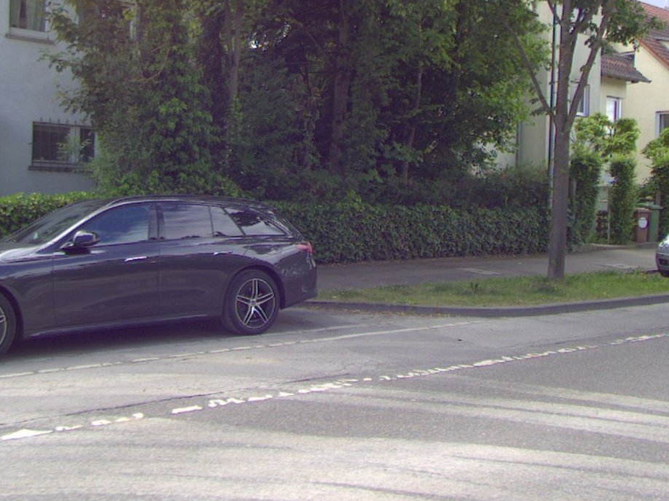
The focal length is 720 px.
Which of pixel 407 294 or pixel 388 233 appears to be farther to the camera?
pixel 388 233

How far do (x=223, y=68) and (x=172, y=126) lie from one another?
367cm

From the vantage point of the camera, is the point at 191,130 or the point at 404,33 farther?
the point at 404,33

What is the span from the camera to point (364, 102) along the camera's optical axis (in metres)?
15.3

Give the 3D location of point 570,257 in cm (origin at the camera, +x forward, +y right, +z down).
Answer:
(1685, 516, 12)

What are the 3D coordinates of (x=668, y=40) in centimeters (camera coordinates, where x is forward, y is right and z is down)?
(3432, 1502, -923)

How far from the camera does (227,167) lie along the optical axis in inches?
523

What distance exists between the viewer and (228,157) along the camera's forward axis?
13230 mm

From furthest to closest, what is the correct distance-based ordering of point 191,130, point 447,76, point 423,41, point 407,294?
point 447,76 → point 423,41 → point 191,130 → point 407,294

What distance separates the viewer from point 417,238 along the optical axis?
15790mm

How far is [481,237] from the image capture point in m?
17.2

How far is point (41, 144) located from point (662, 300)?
1425 cm

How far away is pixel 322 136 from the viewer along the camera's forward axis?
17562mm

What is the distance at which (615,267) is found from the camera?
48.9ft

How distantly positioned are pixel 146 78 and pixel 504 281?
6.79 m

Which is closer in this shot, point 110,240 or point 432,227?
point 110,240

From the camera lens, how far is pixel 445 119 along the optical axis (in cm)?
1772

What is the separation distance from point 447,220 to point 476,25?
489cm

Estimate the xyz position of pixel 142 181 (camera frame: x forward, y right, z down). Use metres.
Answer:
(11.59, -3.18, -1.10)

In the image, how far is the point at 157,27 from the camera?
11635 mm

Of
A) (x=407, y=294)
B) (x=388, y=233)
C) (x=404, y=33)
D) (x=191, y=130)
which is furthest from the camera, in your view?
(x=388, y=233)

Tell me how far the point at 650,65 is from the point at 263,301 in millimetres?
30906

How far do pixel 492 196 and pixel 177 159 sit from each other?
8.81 m
